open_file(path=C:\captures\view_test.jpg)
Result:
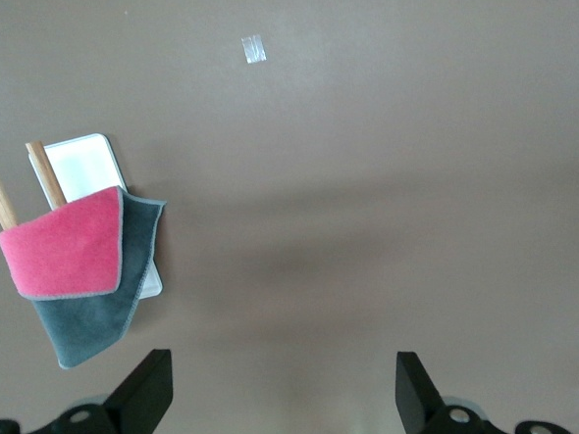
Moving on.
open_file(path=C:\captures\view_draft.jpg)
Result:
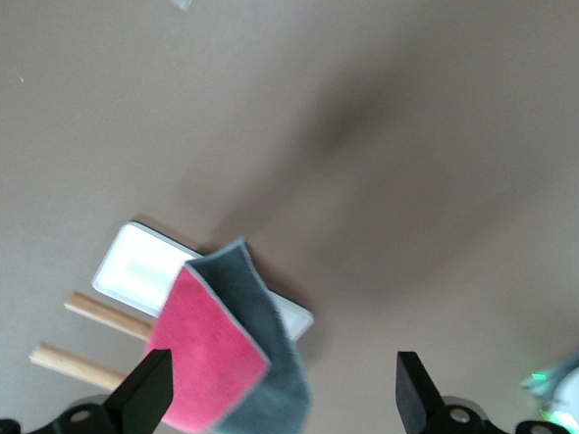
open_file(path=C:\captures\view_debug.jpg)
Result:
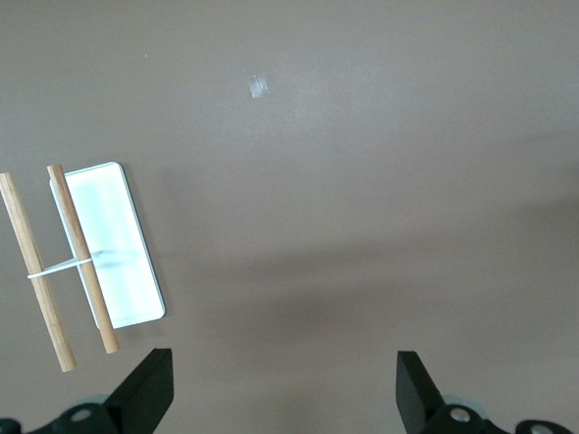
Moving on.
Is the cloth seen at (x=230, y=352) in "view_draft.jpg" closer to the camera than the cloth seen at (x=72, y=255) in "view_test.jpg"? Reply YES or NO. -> YES
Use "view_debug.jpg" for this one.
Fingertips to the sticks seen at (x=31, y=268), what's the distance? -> 41.3 centimeters
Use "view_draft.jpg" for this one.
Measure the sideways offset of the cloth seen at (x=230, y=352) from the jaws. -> left 6.6 centimeters
